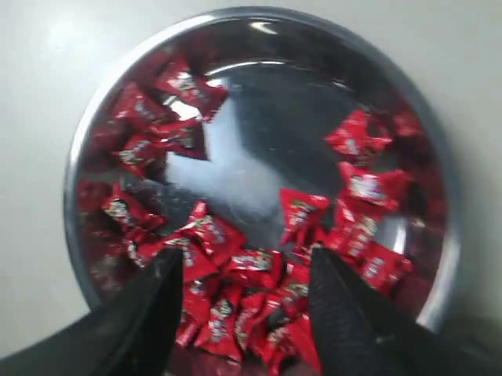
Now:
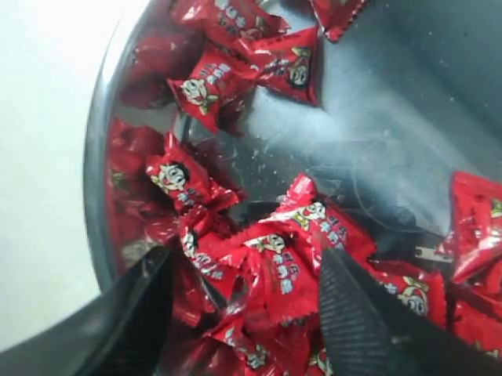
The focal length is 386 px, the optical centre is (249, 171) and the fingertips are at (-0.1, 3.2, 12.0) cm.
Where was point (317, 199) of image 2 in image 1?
[208, 213]
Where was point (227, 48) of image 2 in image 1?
[144, 131]
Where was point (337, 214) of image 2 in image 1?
[220, 221]
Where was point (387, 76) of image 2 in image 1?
[239, 139]
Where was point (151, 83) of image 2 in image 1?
[102, 155]
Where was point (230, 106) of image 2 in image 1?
[152, 164]
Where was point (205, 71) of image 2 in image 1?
[133, 145]
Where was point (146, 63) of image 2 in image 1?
[97, 144]
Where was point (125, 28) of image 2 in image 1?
[84, 125]
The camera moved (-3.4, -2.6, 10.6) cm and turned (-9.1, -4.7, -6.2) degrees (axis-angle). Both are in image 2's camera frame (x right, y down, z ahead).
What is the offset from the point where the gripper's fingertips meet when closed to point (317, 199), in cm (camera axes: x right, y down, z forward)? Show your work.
In image 1: (208, 213)
Lens distortion: small
Corrected for the turn = (208, 213) rotated by (9.1, 4.7, 6.2) degrees = (239, 149)
Shift in x = 239 − 317 = -78 px
Pixels from centre = 239 − 249 = -10 px
Depth = (focal length × move right − pixels from centre × move ahead) / shift = (386 × (-3.4) − (-10) × 10.6) / (-78) = (-1312.4 − (-106)) / (-78) = -1206.4 / (-78) = 15.5 cm
Right of the camera = (x − centre x) × depth / focal length = (317 − 249) × 15.5 / 386 = 2.7 cm
Down from the camera = (y − centre y) × depth / focal length = (199 − 171) × 15.5 / 386 = 1.1 cm
Offset = (right, down, depth) − fingertips = (2.7, 1.1, 15.5) − (-0.1, 3.2, 12.0) = (2.8, -2.1, 3.5) cm
Between the fingers? no
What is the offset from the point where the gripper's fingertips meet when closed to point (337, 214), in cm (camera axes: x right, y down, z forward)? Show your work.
In image 1: (220, 221)
Lens distortion: small
Corrected for the turn = (220, 221) rotated by (9.1, 4.7, 6.2) degrees = (250, 158)
Shift in x = 250 − 337 = -87 px
Pixels from centre = 250 − 249 = 1 px
Depth = (focal length × move right − pixels from centre × move ahead) / shift = (386 × (-3.4) − 1 × 10.6) / (-87) = (-1312.4 − 10.6) / (-87) = -1323 / (-87) = 15.2 cm
Right of the camera = (x − centre x) × depth / focal length = (337 − 249) × 15.2 / 386 = 3.5 cm
Down from the camera = (y − centre y) × depth / focal length = (214 − 171) × 15.2 / 386 = 1.7 cm
Offset = (right, down, depth) − fingertips = (3.5, 1.7, 15.2) − (-0.1, 3.2, 12.0) = (3.6, -1.5, 3.2) cm
Between the fingers? no
